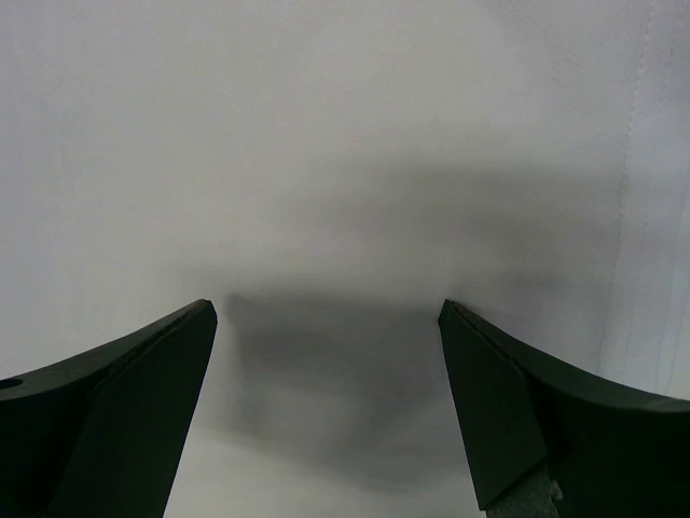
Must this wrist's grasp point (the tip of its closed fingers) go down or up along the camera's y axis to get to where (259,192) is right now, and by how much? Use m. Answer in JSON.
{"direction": "up", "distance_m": 0.042}

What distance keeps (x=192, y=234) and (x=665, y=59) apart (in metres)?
0.159

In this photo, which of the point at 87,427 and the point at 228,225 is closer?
the point at 87,427

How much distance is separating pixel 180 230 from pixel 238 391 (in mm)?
69

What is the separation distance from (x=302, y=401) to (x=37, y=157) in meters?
0.139

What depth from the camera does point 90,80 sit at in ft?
0.483

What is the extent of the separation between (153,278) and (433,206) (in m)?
0.110

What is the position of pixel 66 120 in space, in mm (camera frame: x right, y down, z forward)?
(-102, -53, 153)

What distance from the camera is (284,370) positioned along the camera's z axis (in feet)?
0.545

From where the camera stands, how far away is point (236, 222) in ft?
0.501

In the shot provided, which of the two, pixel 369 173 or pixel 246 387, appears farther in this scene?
pixel 246 387

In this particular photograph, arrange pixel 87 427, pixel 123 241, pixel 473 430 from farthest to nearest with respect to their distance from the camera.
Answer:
pixel 123 241
pixel 473 430
pixel 87 427

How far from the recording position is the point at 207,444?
183 millimetres

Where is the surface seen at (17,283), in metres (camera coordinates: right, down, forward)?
(-0.139, 0.008, 0.177)

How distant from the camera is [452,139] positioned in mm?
133

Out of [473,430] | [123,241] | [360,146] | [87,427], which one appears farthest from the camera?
[123,241]

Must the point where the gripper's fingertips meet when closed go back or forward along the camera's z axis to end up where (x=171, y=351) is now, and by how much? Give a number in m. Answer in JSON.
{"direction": "back", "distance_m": 0.037}

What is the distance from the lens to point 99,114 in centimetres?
15.0

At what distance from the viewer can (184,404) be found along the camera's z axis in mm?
122

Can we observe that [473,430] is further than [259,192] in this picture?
No

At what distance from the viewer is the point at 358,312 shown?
154mm

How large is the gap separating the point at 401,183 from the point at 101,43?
0.113 meters

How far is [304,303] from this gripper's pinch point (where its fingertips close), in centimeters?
1.2

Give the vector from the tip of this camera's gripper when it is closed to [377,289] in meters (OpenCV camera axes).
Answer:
(0.018, -0.008, 0.001)

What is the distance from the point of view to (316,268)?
5.99 inches

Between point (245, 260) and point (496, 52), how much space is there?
0.107 metres

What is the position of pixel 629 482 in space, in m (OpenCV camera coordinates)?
(0.039, 0.030, 0.057)
